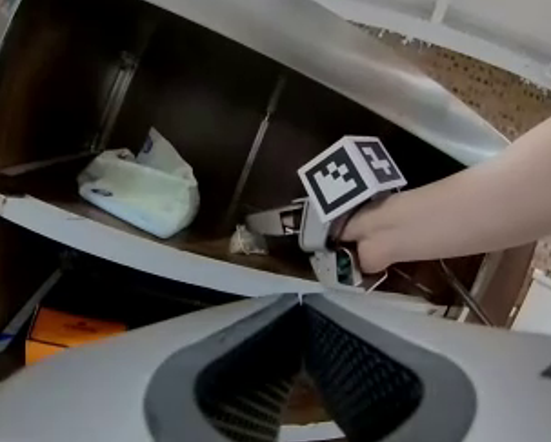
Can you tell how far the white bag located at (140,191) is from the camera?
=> 0.329 m
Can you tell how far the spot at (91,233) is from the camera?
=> 0.264 m
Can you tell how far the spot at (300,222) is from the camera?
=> 0.318 m
